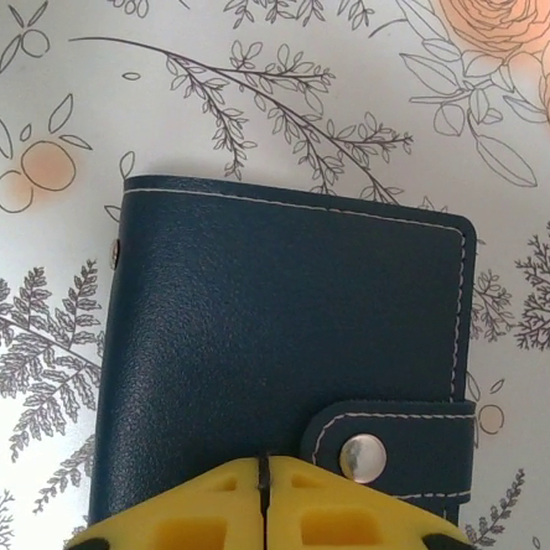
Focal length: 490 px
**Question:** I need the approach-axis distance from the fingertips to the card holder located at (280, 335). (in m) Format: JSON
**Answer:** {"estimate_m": 0.014}

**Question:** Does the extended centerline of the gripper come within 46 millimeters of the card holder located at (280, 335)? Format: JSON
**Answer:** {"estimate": true}

